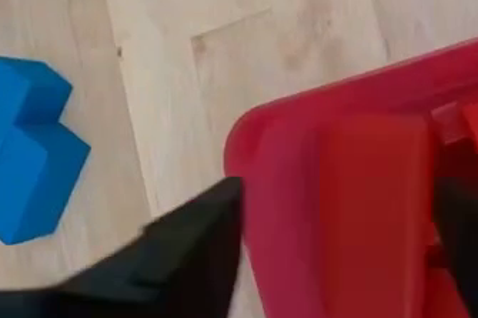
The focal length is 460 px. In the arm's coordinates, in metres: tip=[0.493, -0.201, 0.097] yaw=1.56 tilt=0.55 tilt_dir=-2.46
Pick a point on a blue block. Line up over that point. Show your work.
Blue block: pixel (44, 151)
Spot straight below the gripper: (404, 170)
Error right in the picture ≈ -0.177 m
Error up in the picture ≈ 0.006 m
Picture right, in the arm's axes = (cos(yaw), sin(yaw)) = (cos(1.56), sin(1.56)) = (0.011, 1.000)
Picture up, in the arm's axes = (-sin(yaw), cos(yaw)) = (-1.000, 0.011)
Move = error right · picture right + error up · picture up = -0.177 · (0.011, 1.000) + 0.006 · (-1.000, 0.011) = (-0.008, -0.177) m
Target = tip + move = (0.493, -0.201) + (-0.008, -0.177) = (0.485, -0.378) m
Distance to move = √((-0.008)² + (-0.177)²) = 0.177 m
Lined up before the move (within 0.02 m)? 0.177 ≥ 0.02, so no
